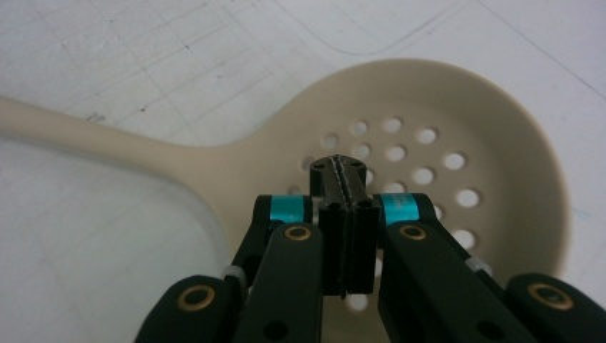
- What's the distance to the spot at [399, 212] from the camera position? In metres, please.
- 0.080 metres
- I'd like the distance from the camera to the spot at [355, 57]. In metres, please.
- 0.157 metres
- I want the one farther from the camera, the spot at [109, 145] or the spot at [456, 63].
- the spot at [456, 63]
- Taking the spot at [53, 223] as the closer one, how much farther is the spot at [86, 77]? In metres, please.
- 0.026 metres
